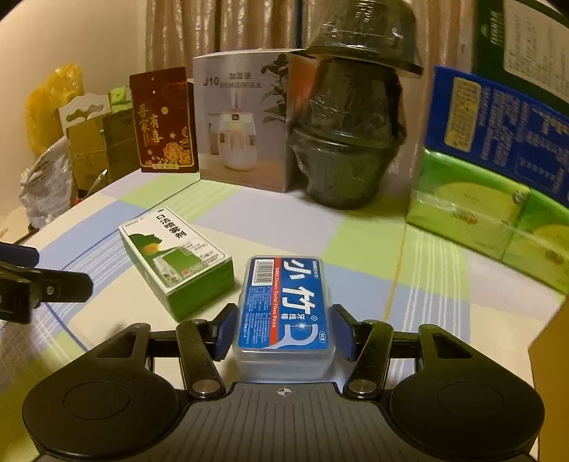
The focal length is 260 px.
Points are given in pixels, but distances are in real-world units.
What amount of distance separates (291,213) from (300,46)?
1.104 meters

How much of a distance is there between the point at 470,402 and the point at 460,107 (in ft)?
0.827

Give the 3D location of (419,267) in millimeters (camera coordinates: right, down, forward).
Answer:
(125, 20, 221)

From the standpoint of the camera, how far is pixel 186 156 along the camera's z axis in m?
0.359

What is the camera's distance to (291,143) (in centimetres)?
27.3

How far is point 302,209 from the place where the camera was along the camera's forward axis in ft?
0.969

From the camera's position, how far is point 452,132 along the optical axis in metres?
0.202

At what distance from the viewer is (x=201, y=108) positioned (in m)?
0.295

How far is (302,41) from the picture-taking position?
0.946 metres

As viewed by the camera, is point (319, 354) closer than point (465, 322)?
Yes

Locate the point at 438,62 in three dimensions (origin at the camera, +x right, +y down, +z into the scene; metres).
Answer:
(0.659, -0.778, 0.780)

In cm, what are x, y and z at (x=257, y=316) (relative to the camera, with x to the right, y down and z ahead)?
(-1.2, 3.3, 12.2)

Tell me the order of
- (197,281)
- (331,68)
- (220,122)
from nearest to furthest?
(197,281) → (331,68) → (220,122)

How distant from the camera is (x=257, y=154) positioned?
12.07 inches

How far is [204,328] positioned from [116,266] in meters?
0.167

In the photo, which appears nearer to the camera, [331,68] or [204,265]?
[204,265]

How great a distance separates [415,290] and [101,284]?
0.866 feet

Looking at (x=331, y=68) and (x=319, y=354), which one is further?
(x=331, y=68)

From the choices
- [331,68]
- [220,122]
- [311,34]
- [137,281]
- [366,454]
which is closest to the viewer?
[366,454]

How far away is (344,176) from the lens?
0.264 m

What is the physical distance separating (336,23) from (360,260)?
0.227m

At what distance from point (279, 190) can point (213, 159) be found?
100 millimetres

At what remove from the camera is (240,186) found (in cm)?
34.1
